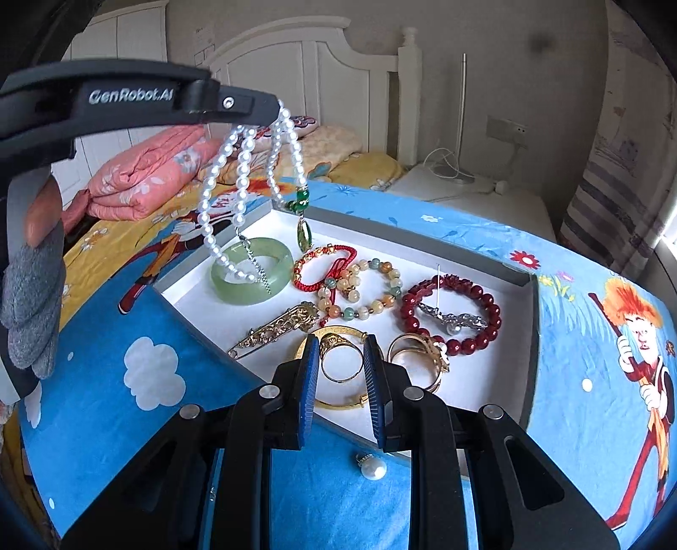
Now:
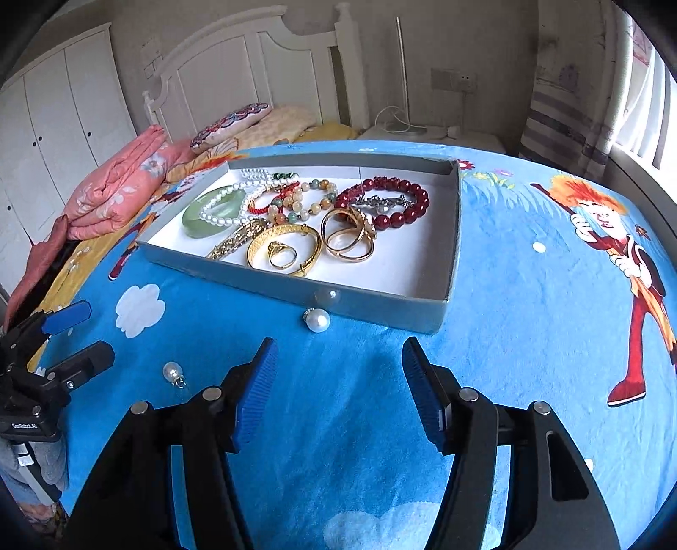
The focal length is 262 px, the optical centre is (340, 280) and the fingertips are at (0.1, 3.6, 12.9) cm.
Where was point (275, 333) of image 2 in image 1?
[321, 467]
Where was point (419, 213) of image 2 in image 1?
[490, 339]
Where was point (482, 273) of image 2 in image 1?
[537, 418]
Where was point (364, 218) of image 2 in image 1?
[439, 350]
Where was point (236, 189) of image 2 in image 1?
[280, 248]
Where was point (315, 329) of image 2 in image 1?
[369, 477]
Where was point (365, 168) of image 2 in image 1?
[434, 257]
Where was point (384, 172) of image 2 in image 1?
[456, 269]
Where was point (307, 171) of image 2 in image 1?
[367, 241]
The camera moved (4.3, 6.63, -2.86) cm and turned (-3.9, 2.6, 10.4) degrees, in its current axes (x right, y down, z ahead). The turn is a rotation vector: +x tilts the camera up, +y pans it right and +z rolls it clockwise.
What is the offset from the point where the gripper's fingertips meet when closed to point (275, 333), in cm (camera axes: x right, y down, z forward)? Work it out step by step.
Same point in image 1: (321, 467)
Lens distortion: too large to triangulate
Depth ~ 15.6 cm
Right of the camera ~ -4.0 cm
Down from the camera ~ 3.3 cm
Offset = (right, down, depth) - fingertips = (-4.0, 3.3, 15.6) - (0.1, 3.6, 12.9) = (-4.1, -0.3, 2.7) cm
Between the fingers? no
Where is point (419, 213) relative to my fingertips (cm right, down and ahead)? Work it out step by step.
Same point in image 1: (490, 339)
Lens distortion: too large to triangulate
Depth ~ 20.2 cm
Right of the camera ~ 6.4 cm
Down from the camera ~ -5.4 cm
Offset = (right, down, depth) - fingertips = (6.4, -5.4, 20.2) - (0.1, 3.6, 12.9) = (6.3, -9.0, 7.3) cm
Between the fingers? no
